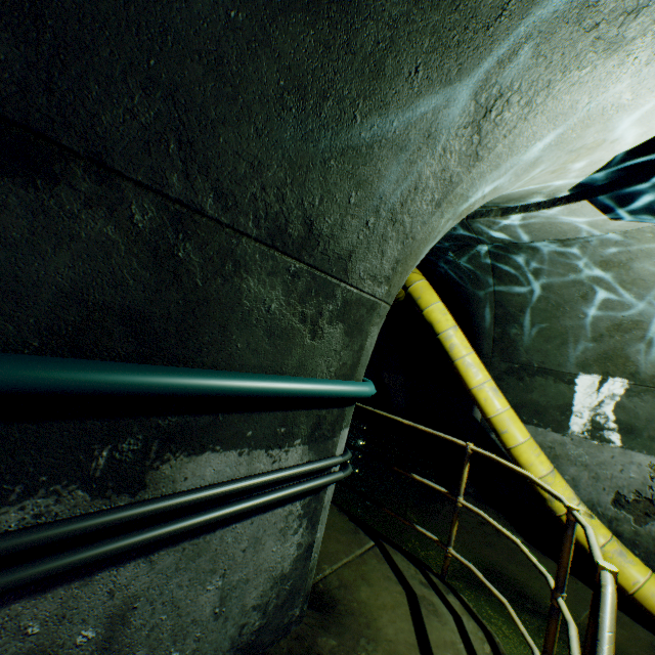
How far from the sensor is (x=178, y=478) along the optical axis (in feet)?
4.47

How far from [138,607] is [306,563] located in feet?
3.69

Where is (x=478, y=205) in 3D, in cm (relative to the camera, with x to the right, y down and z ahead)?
(111, -90, 240)

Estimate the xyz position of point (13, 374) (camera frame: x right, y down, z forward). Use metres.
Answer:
(-0.78, 0.12, 0.82)

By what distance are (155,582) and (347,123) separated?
207 cm

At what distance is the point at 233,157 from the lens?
3.81 feet

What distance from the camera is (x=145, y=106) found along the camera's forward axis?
3.09 feet

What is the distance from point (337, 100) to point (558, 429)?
5923mm

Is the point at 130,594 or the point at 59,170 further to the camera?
the point at 130,594

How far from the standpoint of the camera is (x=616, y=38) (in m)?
1.55

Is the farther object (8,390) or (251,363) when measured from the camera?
(251,363)

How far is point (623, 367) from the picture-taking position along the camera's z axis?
15.2 feet

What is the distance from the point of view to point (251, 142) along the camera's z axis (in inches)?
46.3

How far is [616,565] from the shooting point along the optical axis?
3.98m

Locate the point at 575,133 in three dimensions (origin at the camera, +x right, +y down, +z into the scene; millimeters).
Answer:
(1573, -1229, 2076)

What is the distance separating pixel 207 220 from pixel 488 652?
3.31m

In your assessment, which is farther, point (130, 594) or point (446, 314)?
point (446, 314)

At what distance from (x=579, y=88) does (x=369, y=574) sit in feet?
12.3

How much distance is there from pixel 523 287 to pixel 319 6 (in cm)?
517

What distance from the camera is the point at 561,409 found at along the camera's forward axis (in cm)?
522

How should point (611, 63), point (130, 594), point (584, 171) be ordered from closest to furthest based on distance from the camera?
point (130, 594), point (611, 63), point (584, 171)

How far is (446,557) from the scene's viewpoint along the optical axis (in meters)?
3.02

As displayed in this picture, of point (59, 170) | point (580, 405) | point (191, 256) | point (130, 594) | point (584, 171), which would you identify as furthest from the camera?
point (580, 405)
